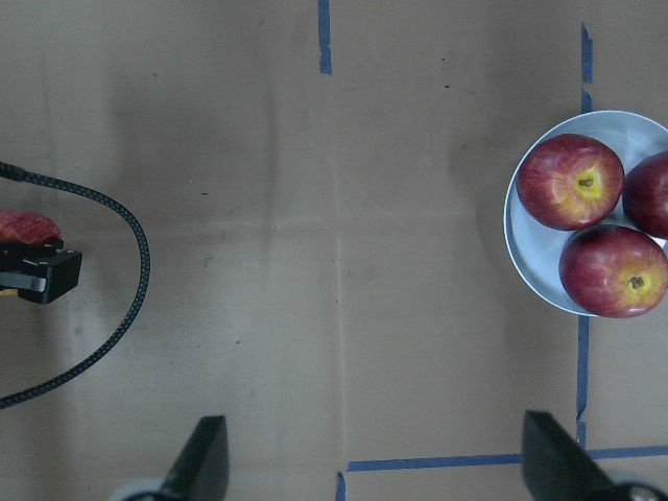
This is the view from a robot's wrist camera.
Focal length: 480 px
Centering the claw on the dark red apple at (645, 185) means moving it 241 millimeters to the right and 90 millimeters up.
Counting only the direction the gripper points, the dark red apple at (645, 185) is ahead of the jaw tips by 244 millimeters.
